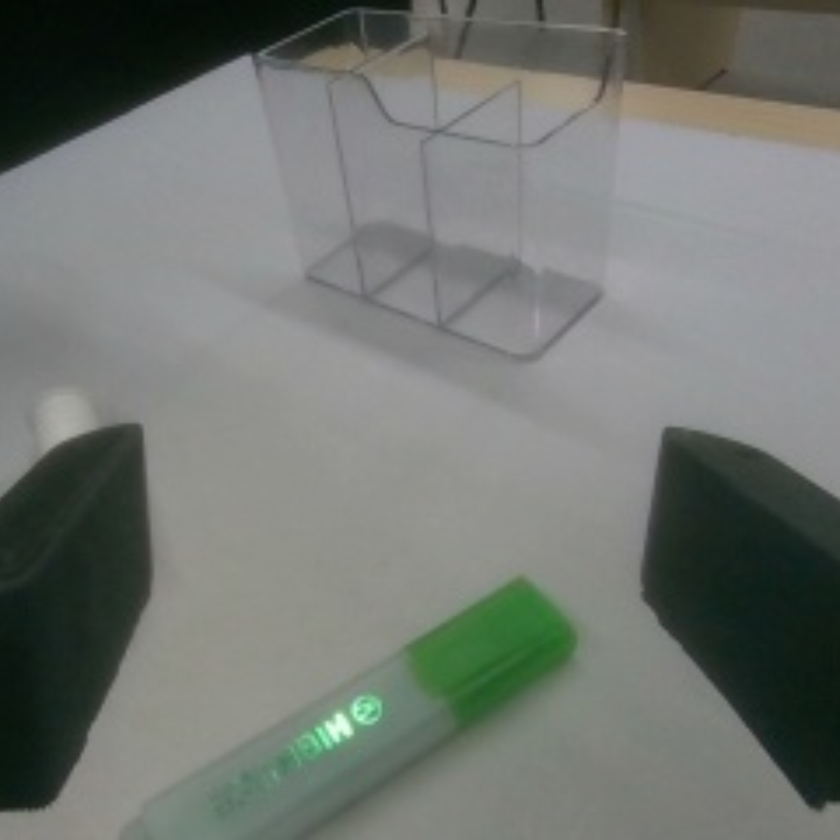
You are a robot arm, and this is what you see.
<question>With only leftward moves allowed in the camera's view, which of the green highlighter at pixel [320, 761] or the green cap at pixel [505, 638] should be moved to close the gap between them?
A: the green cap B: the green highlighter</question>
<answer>A</answer>
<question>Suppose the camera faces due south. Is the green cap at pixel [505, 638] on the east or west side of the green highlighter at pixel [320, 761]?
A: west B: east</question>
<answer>A</answer>
